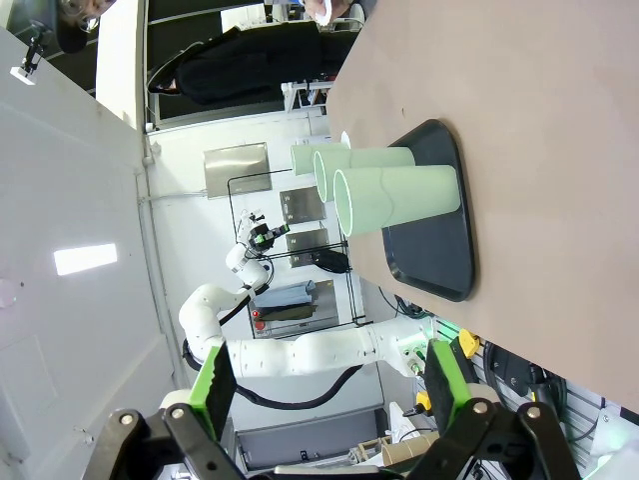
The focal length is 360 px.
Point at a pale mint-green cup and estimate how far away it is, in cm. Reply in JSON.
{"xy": [375, 199], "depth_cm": 42.2}
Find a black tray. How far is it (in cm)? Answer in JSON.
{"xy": [429, 250], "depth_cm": 58.3}
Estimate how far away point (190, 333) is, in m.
0.993
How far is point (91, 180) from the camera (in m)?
2.715
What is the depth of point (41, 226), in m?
1.898
